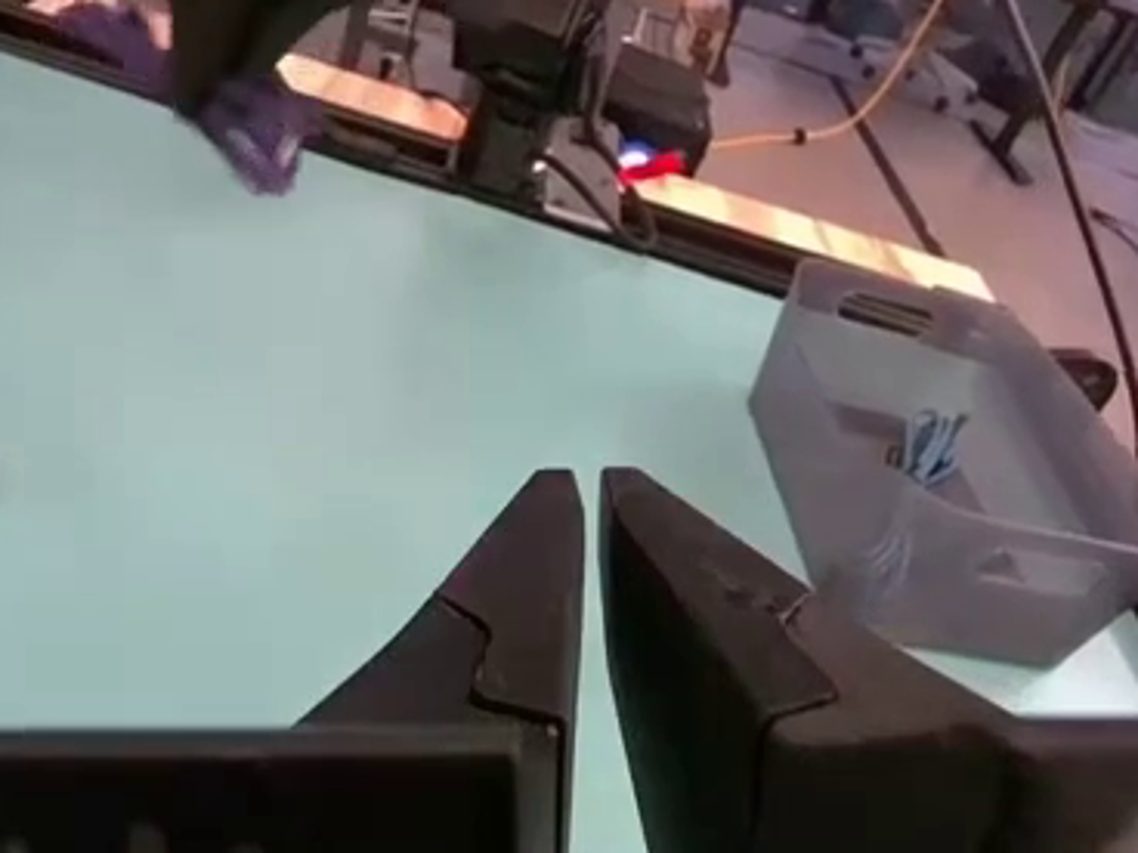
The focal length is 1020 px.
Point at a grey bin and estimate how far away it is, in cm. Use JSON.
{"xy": [991, 564], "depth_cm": 39.5}
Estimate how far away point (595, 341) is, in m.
0.550
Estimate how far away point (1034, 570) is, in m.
0.398
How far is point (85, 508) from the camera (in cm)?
36.4
